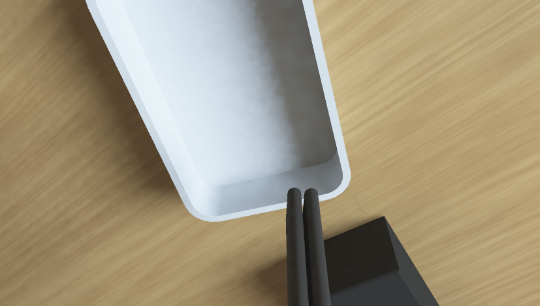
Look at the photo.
point x=341, y=209 depth estimate: 19.0 cm.
estimated 3D distance, the tray @ x=230, y=95 to point x=341, y=209: 6.7 cm.
depth of point x=409, y=160: 17.6 cm.
estimated depth of point x=226, y=201: 17.1 cm.
point x=300, y=173 range from camera: 17.2 cm.
3D dist point x=414, y=53 to point x=226, y=201: 8.2 cm.
